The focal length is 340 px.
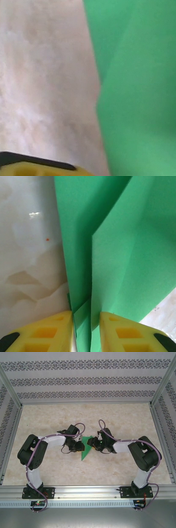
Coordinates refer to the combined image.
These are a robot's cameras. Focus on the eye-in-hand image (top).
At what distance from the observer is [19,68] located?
0.264m

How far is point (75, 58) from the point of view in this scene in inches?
7.20

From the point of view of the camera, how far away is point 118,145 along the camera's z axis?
11.8 cm

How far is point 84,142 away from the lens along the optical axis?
7.54 inches

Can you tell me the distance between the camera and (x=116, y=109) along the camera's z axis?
113 mm

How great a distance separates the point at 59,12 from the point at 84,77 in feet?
0.134

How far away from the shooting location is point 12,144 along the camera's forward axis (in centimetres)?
32.1

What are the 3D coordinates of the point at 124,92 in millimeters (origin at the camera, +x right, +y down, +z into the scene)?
(12, 1, 108)

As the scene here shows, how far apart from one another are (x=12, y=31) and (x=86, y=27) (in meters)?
0.113

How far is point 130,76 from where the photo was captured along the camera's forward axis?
0.343 ft

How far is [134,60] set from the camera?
0.334 feet

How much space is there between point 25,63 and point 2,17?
2.07 inches

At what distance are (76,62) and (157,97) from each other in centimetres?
8.9

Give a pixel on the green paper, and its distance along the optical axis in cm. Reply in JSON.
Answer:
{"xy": [174, 78], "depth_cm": 9.2}

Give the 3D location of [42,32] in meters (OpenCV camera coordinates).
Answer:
(-0.028, -0.035, 0.215)
